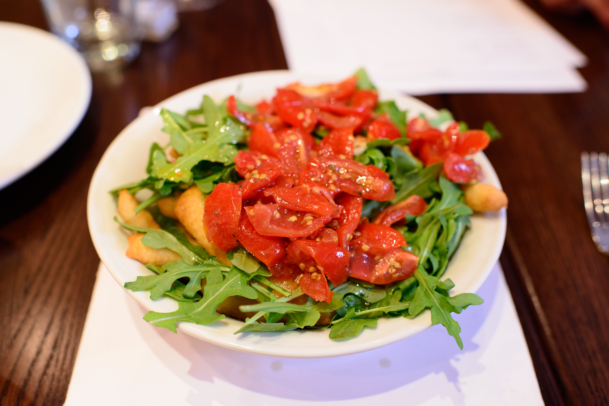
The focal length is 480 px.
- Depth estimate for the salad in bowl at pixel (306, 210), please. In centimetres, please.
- 21.8 cm.
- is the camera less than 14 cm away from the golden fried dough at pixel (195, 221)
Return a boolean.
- False
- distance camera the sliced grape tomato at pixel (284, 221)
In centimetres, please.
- 21.7 cm.
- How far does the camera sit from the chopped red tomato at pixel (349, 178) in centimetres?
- 23.7 cm.
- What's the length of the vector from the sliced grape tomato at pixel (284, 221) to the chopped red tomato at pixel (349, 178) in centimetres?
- 4.3 cm.
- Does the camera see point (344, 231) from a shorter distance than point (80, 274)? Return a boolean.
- True
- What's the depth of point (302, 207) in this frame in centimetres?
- 21.8 cm.
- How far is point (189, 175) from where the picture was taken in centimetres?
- 24.0 cm.
